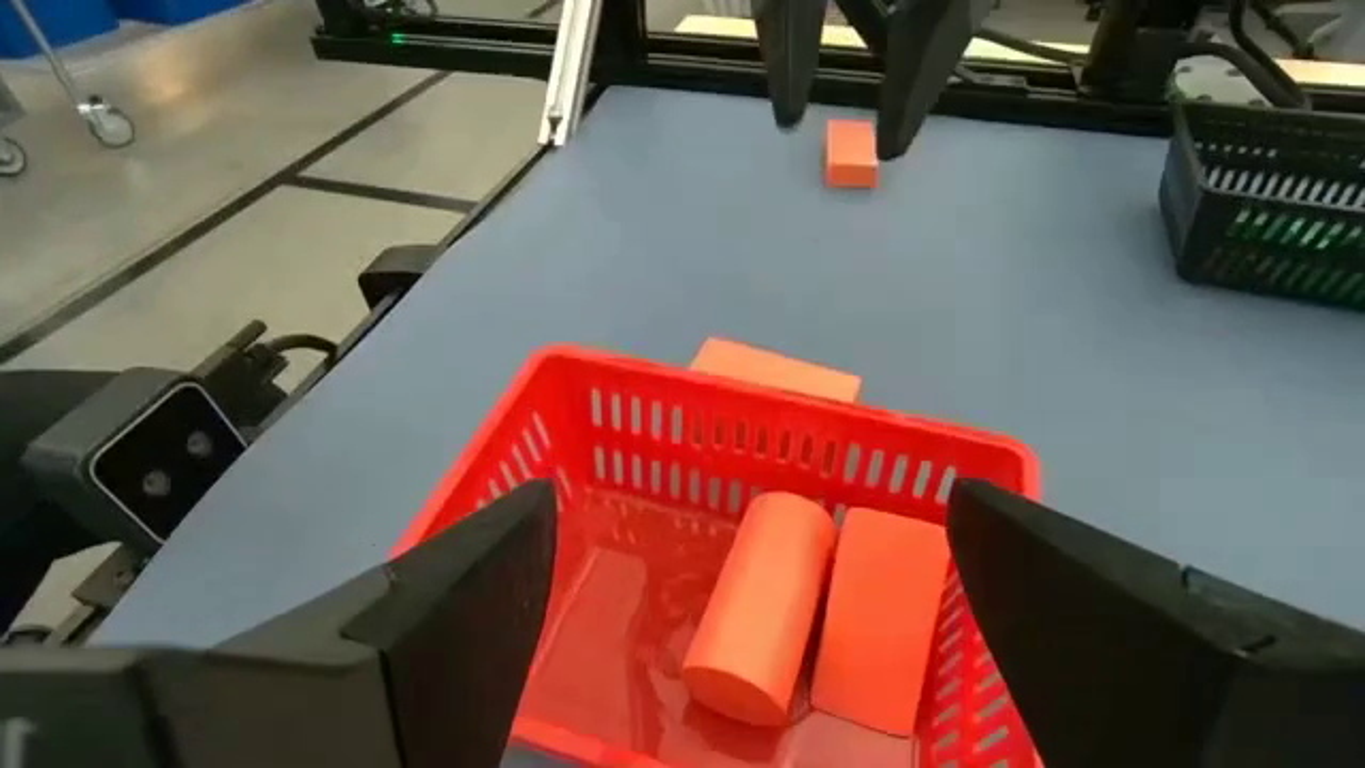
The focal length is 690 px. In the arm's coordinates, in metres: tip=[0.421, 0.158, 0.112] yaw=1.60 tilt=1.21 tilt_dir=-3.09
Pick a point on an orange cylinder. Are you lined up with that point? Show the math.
Orange cylinder: pixel (741, 664)
Where the gripper would land, going straight down: (749, 764)
Offset right in the image ~ -0.002 m
Offset up in the image ~ 0.012 m
Image right, in the arm's axes = (cos(yaw), sin(yaw)) = (cos(1.60), sin(1.60)) = (-0.029, 1.000)
Image up, in the arm's axes = (-sin(yaw), cos(yaw)) = (-1.000, -0.029)
Move = offset right * image right + offset up * image up = -0.002 * (-0.029, 1.000) + 0.012 * (-1.000, -0.029) = (-0.012, -0.002) m
Goal = tip + move = (0.421, 0.158) + (-0.012, -0.002) = (0.409, 0.156) m
Length of the move = sqrt((-0.012)**2 + (-0.002)**2) = 0.012 m
Lined up (within 0.02 m)? 0.012 < 0.02, so yes
